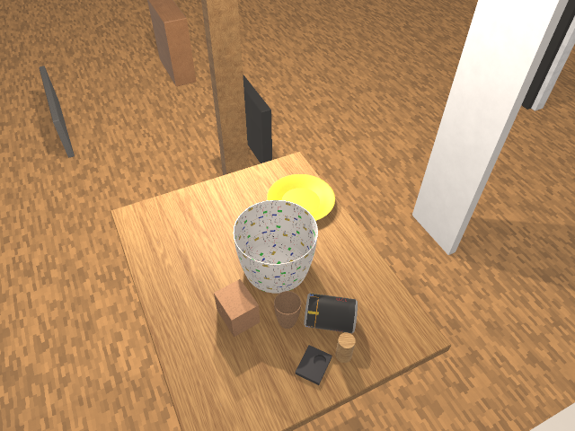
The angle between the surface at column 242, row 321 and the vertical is 0°.
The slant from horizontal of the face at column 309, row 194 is 1°.
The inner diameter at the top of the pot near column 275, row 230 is 0.189 m.
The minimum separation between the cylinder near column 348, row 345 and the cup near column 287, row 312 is 0.099 m.
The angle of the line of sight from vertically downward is 42°.
